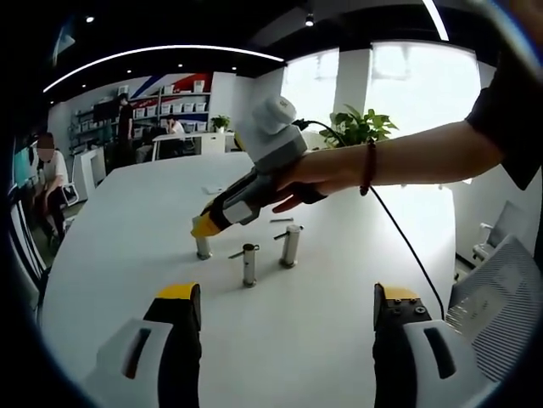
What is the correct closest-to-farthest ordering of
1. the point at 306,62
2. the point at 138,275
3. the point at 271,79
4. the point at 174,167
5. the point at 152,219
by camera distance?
the point at 138,275, the point at 152,219, the point at 174,167, the point at 306,62, the point at 271,79

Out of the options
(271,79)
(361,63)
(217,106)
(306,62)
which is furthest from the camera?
(217,106)

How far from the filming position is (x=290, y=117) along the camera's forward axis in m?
0.17

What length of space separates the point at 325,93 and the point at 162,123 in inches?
169.41

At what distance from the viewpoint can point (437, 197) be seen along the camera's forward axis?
31.98 inches

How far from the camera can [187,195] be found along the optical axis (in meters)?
0.44

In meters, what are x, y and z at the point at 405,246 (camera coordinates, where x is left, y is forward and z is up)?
(-0.274, 0.332, -0.089)

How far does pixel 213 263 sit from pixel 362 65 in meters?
3.25

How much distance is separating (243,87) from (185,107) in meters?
2.00

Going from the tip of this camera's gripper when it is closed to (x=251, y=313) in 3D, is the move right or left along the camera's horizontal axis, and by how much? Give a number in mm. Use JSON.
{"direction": "left", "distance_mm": 41}

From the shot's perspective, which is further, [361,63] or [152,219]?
[361,63]

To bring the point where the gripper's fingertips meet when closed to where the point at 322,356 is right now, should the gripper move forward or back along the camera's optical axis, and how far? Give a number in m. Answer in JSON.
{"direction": "forward", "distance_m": 0.021}

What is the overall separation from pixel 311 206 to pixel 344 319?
319mm

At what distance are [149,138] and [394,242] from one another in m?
5.45

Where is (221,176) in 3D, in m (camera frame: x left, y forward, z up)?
(0.225, 0.613, 0.111)

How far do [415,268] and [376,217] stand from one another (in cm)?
20.6

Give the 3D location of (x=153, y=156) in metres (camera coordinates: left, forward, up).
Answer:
(2.132, 2.288, 0.824)

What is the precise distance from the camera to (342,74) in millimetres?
2362

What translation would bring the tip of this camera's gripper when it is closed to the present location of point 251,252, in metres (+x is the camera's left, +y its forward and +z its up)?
(0.039, 0.079, 0.008)

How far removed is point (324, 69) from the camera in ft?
9.22

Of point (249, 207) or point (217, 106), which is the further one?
point (217, 106)

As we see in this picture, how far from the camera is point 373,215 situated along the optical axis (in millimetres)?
462

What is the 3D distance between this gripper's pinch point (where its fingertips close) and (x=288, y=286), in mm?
122

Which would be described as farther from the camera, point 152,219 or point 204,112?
point 204,112

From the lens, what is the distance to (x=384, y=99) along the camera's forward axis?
2015mm

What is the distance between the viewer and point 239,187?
0.24 meters

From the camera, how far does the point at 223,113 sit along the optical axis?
15.914 ft
